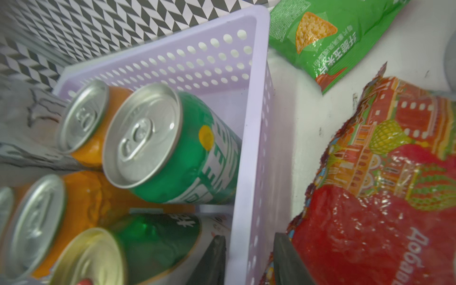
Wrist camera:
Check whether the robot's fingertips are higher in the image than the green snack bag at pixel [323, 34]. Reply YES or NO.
NO
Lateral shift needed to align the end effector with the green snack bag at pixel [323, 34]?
right 8.3 centimetres
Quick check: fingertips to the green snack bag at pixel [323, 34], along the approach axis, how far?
13.4 centimetres
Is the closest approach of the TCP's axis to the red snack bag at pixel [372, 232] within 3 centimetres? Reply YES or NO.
NO
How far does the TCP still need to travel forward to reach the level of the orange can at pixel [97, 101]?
5.1 centimetres
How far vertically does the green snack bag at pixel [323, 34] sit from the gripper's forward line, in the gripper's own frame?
up 11.4 centimetres
